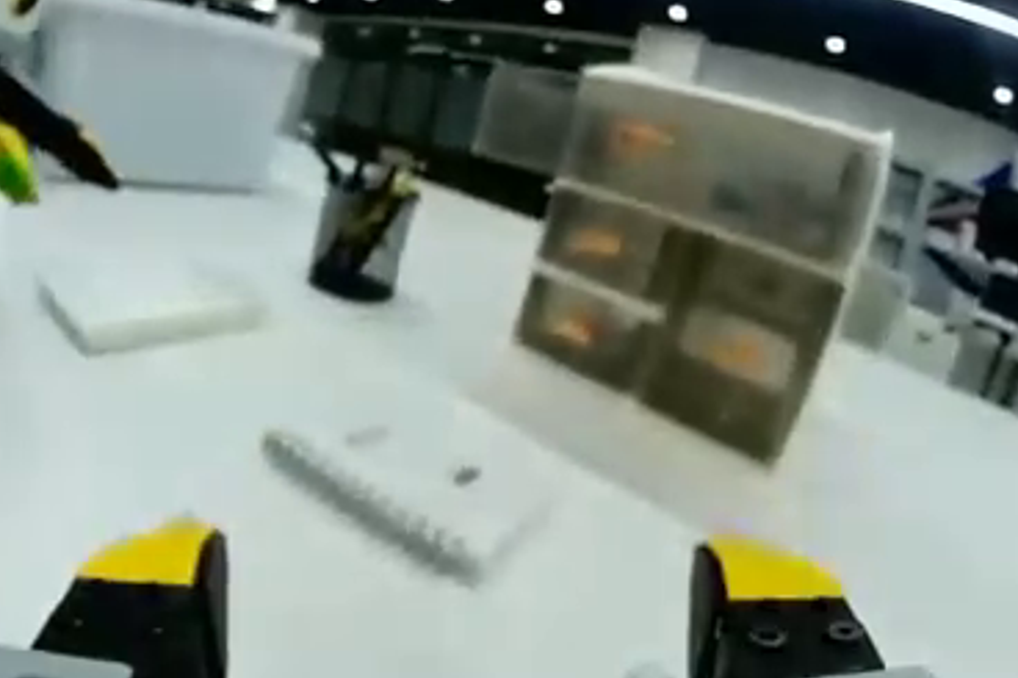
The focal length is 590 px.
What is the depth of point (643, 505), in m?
0.282
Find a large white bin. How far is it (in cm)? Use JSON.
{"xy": [170, 92], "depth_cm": 67.1}
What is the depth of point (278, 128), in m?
0.826
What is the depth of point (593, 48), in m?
5.243
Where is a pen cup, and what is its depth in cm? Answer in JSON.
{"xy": [358, 231], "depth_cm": 48.3}
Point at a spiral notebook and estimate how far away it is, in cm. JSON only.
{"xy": [413, 488], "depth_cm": 23.6}
